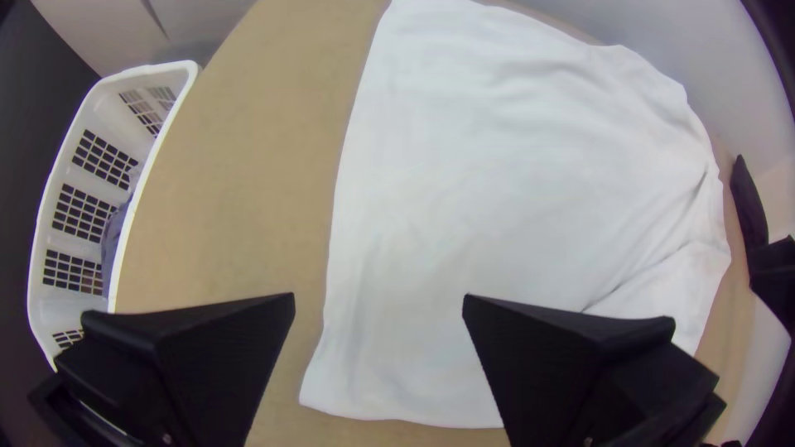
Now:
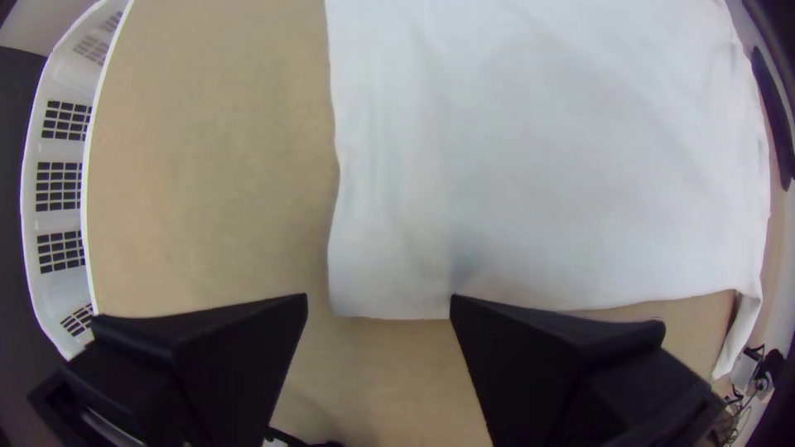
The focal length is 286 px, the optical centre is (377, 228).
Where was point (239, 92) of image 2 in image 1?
[270, 255]
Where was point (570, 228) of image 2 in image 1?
[480, 384]
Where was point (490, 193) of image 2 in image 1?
[425, 359]
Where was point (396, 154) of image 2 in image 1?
[368, 329]
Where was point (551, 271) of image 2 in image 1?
[462, 409]
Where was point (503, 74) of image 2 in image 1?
[451, 280]
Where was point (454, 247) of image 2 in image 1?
[396, 388]
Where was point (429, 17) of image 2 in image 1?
[409, 230]
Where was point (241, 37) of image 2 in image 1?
[275, 207]
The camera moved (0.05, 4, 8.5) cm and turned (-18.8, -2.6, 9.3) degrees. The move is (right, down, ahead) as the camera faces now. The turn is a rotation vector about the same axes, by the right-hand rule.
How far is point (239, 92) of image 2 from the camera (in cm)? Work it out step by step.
Same point in image 1: (270, 255)
Lens distortion: too large to triangulate
Estimated depth ≈ 13.6 cm
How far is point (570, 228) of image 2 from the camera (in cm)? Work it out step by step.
Same point in image 1: (480, 384)
Lens distortion: too large to triangulate
Estimated depth ≈ 12.6 cm
